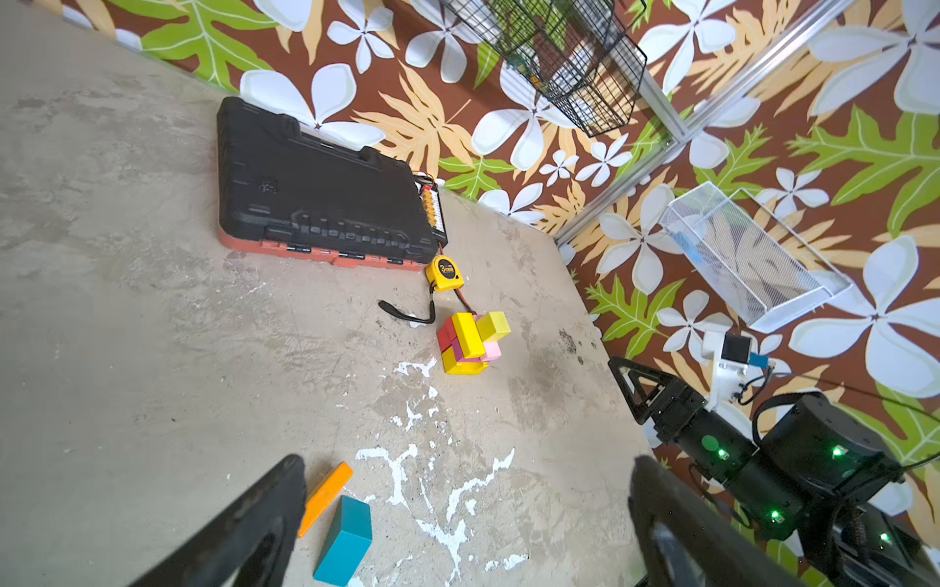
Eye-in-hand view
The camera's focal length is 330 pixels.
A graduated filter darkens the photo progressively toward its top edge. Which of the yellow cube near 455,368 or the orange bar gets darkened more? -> The yellow cube.
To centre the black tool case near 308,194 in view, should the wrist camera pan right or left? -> Left.
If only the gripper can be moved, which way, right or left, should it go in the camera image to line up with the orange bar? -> Left.
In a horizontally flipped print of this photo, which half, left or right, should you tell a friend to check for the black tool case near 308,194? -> Right.
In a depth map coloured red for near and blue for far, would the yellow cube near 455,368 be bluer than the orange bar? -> Yes.
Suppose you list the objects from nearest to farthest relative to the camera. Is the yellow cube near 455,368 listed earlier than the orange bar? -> No.
